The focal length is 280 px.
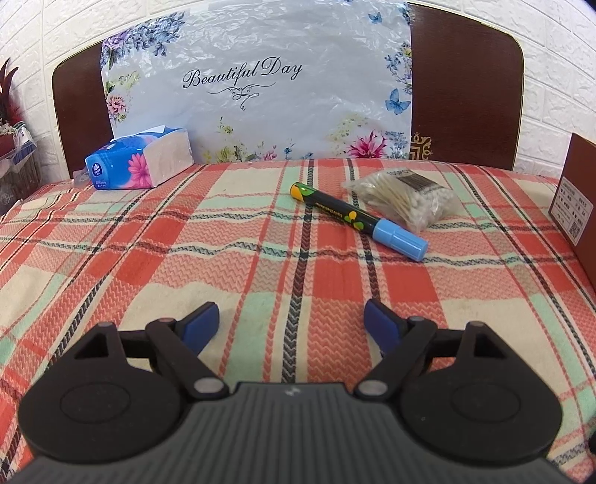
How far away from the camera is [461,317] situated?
143 millimetres

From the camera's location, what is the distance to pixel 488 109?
0.314 metres

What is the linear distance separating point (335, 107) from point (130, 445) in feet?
1.315

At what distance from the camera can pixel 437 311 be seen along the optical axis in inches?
5.85

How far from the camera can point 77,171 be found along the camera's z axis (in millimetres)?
439

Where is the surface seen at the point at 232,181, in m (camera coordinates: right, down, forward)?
(-0.068, -0.071, 0.316)

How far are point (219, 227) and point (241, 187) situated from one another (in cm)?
7.9

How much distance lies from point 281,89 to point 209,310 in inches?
12.95

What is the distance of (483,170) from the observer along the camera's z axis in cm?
32.5

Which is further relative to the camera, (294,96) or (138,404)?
(294,96)

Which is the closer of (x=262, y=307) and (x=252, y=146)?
(x=262, y=307)

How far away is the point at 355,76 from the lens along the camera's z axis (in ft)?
1.065

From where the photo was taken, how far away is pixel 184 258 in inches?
7.97

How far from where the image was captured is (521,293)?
150 mm

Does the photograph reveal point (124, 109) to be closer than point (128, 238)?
No

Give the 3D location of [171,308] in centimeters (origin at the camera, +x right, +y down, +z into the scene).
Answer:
(-7.5, 4.2, 16.2)

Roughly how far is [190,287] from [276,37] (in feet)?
1.104
